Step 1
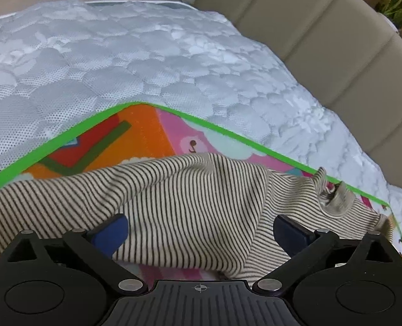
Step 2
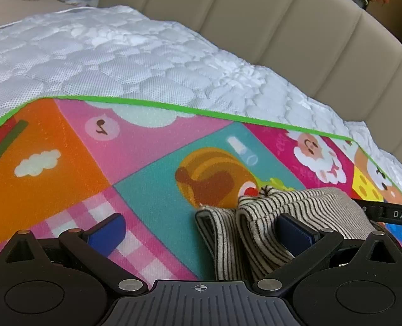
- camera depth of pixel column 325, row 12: 45.8 cm.
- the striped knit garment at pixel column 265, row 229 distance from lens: 13.3 cm.
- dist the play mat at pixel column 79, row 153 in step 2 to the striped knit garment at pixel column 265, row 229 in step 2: 13.9 cm.
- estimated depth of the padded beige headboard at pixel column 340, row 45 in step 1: 49.1 cm.
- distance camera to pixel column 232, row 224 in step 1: 19.4 cm.
